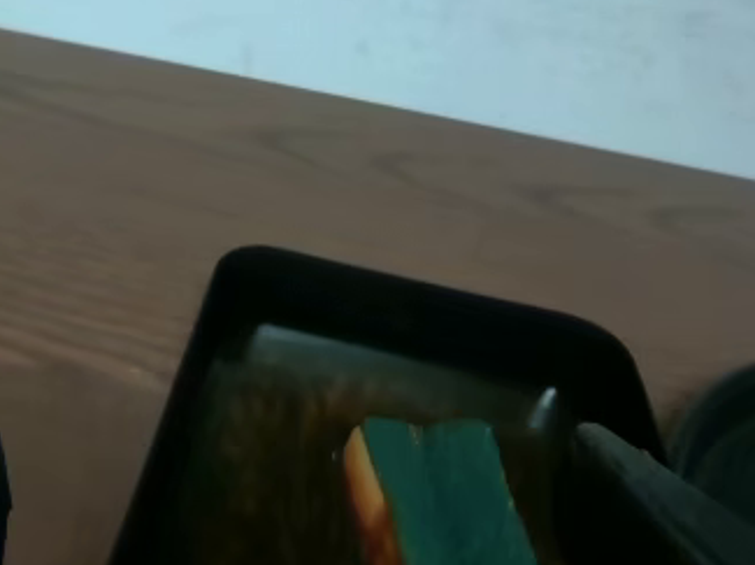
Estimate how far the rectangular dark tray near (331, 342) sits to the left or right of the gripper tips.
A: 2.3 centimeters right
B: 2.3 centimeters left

A

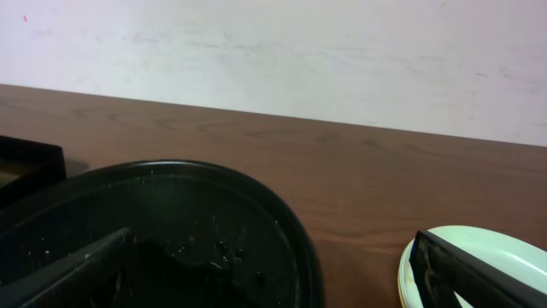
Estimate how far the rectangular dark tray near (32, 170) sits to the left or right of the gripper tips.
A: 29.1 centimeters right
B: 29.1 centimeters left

B

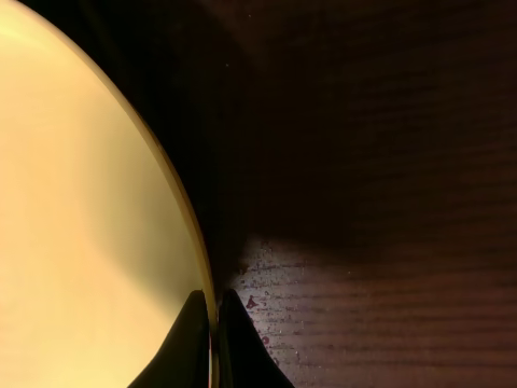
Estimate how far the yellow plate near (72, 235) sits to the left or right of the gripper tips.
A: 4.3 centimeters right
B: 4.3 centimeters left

B

